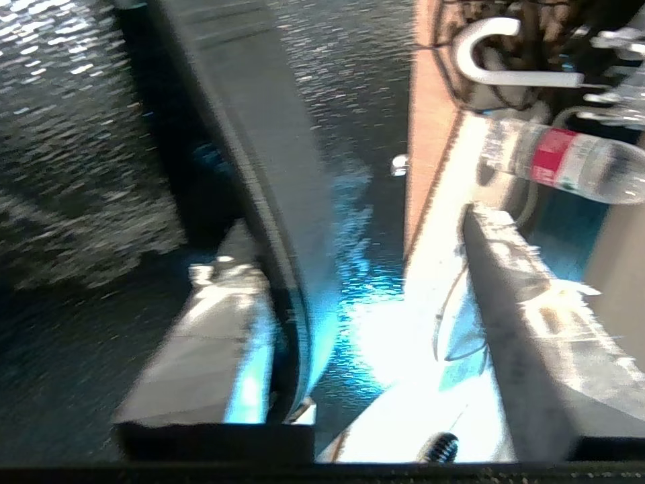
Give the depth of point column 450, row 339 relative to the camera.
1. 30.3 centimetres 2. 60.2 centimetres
2
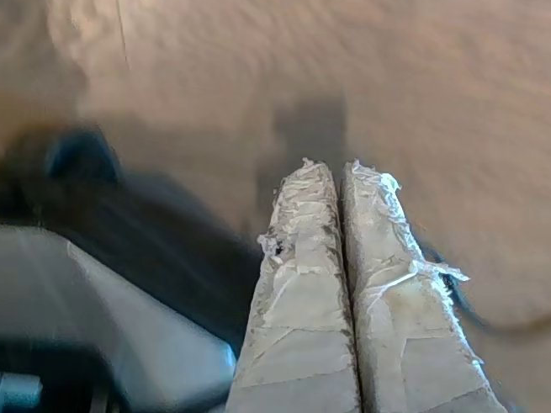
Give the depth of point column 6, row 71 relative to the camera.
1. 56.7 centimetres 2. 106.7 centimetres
1
